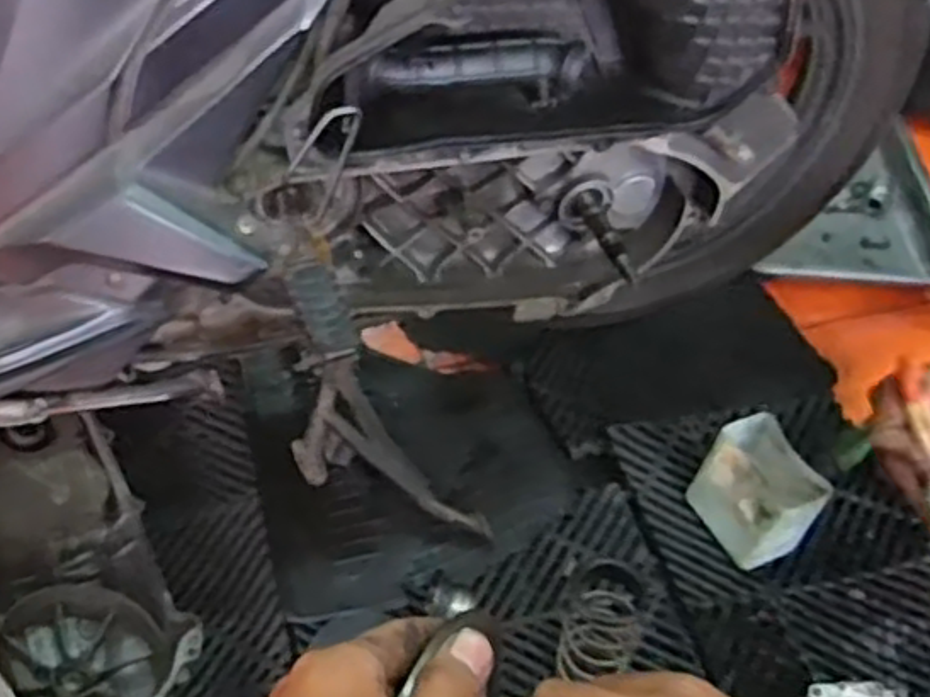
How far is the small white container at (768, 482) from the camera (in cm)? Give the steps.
Edges: (714, 439), (801, 542)
Real size ≈ 12.3 cm
Apparent size = √((801 − 714)² + (542 − 439)²) = 135 px
Focal length ≈ 970 px
Depth = focal length × real size ÷ apparent size = 970 × 12.3 ÷ 135 = 88.4 cm
